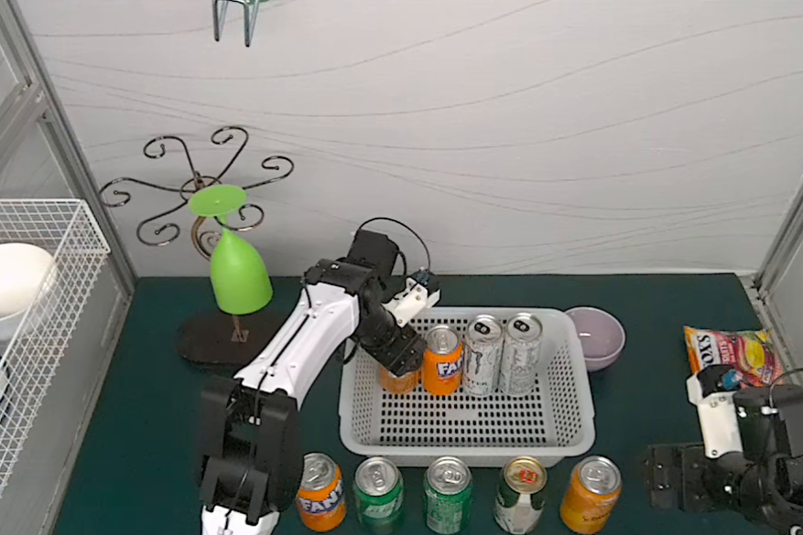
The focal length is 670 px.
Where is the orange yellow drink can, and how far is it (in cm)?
(593, 486), 87.5 cm
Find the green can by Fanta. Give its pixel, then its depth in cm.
(449, 478), 86.3 cm
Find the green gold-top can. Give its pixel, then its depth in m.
(519, 507), 0.866 m
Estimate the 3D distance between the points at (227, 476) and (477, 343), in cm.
43.9
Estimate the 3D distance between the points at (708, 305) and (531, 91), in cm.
52.2
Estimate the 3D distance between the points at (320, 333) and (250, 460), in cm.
15.3
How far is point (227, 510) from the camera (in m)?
0.66
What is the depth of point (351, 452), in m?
0.90
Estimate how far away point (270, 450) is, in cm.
63.0
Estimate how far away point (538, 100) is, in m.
1.00
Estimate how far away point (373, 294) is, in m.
0.81
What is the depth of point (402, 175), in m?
1.12
